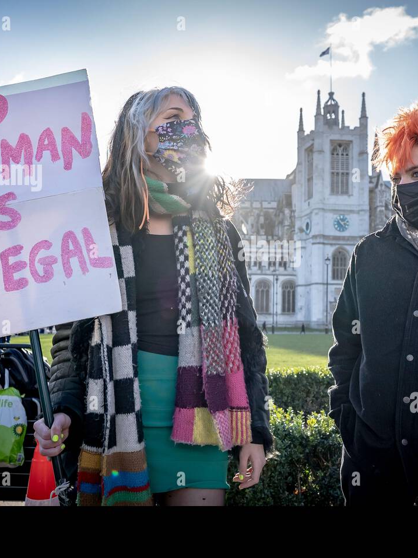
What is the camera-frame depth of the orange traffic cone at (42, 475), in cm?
201.6
